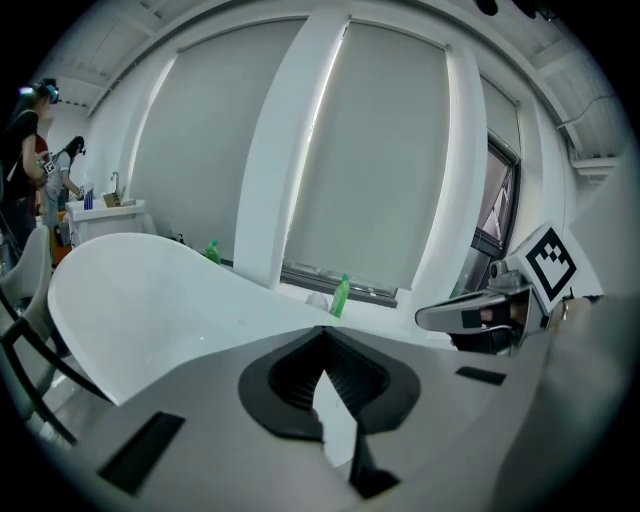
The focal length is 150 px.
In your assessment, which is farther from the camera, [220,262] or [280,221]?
[220,262]

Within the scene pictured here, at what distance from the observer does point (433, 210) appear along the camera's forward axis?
70.9 cm

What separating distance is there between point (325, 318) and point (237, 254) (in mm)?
502

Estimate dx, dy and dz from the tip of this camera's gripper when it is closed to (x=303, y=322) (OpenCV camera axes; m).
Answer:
(-0.078, 0.239, 0.503)

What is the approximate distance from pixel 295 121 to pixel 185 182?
2.753ft

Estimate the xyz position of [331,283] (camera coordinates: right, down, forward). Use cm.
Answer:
(7.7, 19.4, 99.1)

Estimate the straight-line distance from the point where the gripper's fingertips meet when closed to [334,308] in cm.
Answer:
66.4

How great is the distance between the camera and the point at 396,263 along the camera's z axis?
80.0cm

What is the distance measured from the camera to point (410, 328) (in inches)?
28.79

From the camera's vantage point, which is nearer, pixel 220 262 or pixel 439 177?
pixel 439 177

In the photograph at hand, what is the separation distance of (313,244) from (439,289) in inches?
27.10

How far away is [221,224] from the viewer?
2.692 feet

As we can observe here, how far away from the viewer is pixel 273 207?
0.62 m

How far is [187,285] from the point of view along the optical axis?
61.8cm

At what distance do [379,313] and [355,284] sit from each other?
23.9 centimetres

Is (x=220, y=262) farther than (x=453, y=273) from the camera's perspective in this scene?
Yes

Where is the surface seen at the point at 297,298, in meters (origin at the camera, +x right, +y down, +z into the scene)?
(-0.127, 0.250, 0.831)

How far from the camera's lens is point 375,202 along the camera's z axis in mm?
732

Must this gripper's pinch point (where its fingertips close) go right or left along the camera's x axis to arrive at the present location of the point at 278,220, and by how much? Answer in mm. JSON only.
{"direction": "left", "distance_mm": 188}

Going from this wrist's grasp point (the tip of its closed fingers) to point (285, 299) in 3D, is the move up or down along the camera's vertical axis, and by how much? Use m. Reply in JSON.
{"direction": "down", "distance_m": 0.140}

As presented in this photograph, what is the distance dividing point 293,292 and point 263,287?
263 mm

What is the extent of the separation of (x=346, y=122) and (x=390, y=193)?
44.8 cm

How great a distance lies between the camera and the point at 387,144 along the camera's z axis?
65.2cm

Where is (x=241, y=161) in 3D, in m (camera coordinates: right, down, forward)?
(-0.445, -0.529, 0.723)

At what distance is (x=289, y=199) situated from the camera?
0.69 metres
